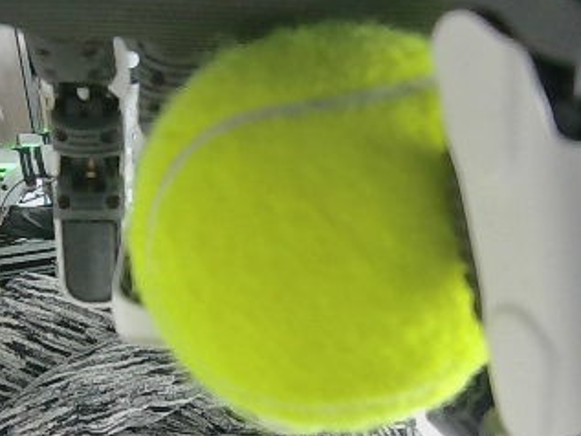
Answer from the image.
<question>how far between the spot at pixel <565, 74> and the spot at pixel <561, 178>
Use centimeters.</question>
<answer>Approximately 1.1 centimeters.</answer>
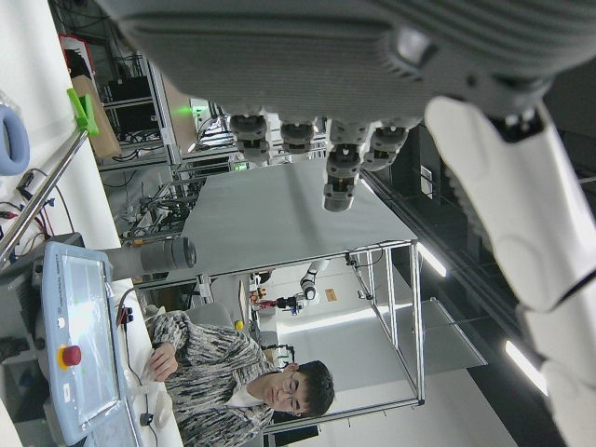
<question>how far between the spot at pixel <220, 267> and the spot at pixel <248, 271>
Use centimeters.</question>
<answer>Approximately 16.2 centimeters.</answer>
